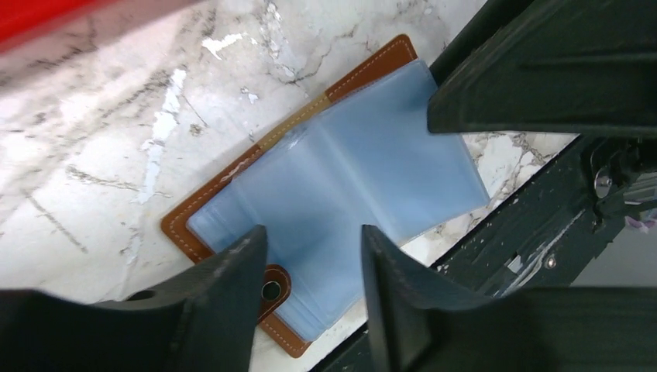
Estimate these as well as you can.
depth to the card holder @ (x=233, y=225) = 6.0 inches
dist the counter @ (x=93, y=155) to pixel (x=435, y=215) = 6.4 inches
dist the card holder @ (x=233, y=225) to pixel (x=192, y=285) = 2.9 inches
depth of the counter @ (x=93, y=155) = 5.2 inches
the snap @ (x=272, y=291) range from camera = 6.3 inches
